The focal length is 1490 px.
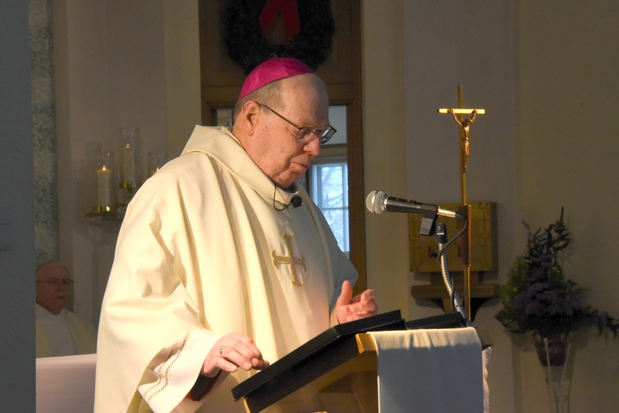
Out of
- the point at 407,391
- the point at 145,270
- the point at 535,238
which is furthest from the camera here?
the point at 535,238

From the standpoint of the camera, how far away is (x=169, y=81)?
12421mm

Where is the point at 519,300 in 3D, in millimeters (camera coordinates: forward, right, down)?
(10345, 1459, 655)

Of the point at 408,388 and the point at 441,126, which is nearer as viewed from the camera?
the point at 408,388

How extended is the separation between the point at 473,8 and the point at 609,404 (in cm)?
320

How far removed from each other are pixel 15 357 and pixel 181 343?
0.53 metres

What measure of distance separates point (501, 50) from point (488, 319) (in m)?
2.07

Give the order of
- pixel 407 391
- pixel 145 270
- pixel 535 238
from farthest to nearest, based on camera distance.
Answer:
1. pixel 535 238
2. pixel 145 270
3. pixel 407 391

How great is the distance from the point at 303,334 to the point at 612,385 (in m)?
6.22

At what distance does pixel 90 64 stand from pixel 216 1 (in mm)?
1320

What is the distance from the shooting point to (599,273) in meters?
11.2

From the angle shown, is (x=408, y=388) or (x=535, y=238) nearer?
(x=408, y=388)

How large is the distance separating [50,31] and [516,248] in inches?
155

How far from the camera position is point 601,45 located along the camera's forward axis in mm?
11333

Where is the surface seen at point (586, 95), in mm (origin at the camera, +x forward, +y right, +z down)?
(11434, 2121, -850)

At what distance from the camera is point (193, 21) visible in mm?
12485

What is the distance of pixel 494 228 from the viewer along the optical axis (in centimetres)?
1131

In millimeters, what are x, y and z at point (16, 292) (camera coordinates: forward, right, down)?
(3823, -750, 220)

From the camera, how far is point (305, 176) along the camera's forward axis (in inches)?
704

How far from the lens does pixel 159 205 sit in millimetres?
4960

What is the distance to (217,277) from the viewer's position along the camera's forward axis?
4870 mm

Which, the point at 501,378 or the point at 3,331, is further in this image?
the point at 501,378

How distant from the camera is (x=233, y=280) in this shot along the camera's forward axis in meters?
4.92
